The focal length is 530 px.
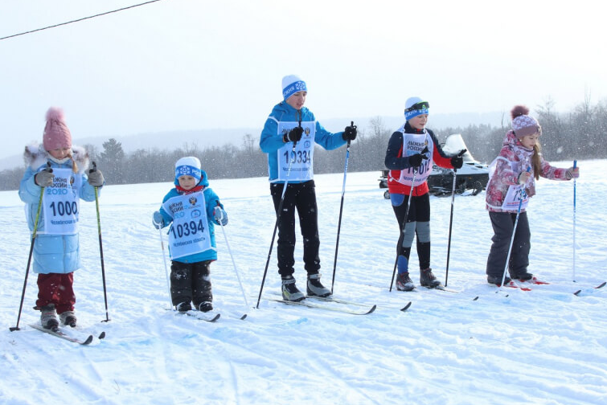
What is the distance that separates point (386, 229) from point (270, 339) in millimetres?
7181

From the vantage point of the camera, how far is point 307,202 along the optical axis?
4989 millimetres

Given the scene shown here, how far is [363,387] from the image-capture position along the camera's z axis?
8.98ft

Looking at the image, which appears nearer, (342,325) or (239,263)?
(342,325)

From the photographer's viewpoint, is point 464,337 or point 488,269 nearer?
point 464,337

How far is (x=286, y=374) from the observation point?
2.98 metres

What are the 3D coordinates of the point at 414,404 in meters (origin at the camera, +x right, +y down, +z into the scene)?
(0.53, 0.96, 2.49)

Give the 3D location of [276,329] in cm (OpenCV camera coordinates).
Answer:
(-20, 93, 387)

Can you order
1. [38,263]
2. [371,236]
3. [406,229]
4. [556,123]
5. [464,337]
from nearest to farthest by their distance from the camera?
1. [464,337]
2. [38,263]
3. [406,229]
4. [371,236]
5. [556,123]

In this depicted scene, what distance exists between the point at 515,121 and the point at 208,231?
3.28m

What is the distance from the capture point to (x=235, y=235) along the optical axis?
10679 millimetres

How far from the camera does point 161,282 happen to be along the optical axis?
21.3ft

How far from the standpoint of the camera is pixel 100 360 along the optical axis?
11.0 feet

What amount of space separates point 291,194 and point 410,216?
1.27 metres

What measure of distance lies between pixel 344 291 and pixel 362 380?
258 centimetres

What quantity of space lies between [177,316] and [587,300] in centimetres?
344

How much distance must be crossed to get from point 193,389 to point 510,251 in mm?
3524

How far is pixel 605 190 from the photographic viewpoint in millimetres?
12443

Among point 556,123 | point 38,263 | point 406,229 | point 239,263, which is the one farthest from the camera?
point 556,123

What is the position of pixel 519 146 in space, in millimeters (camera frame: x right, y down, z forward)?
(2208, -570, 5386)

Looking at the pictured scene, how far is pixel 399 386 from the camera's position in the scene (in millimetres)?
2710

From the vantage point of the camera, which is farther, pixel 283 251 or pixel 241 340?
pixel 283 251

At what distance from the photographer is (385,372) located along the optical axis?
2.92 m
